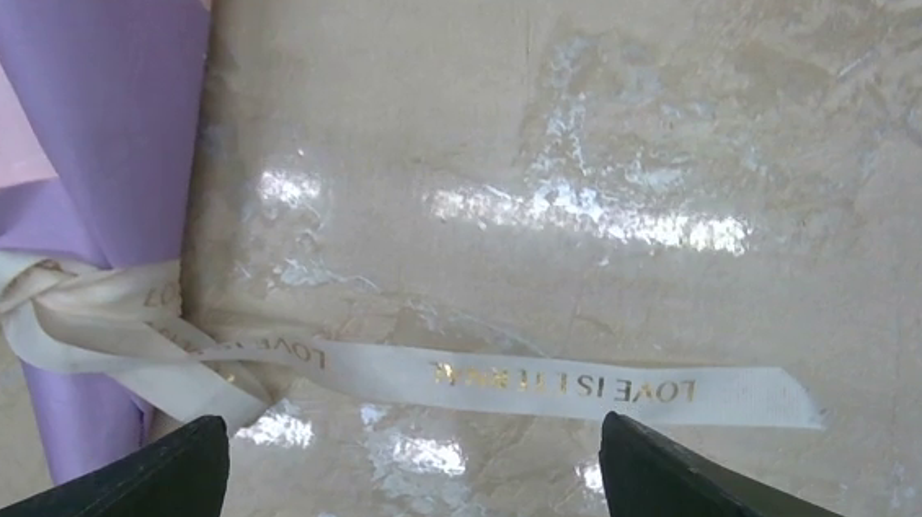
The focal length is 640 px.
Query: Compared to the cream ribbon at x=70, y=317, which way vertically is the lilac paper cone at x=70, y=53 in the image, down or up?
Result: up
Query: Does the lilac paper cone at x=70, y=53 lie to the right of the claw here?
Result: no
Query: Does the gripper move toward the cream ribbon at x=70, y=317 when it travels right?
Result: no
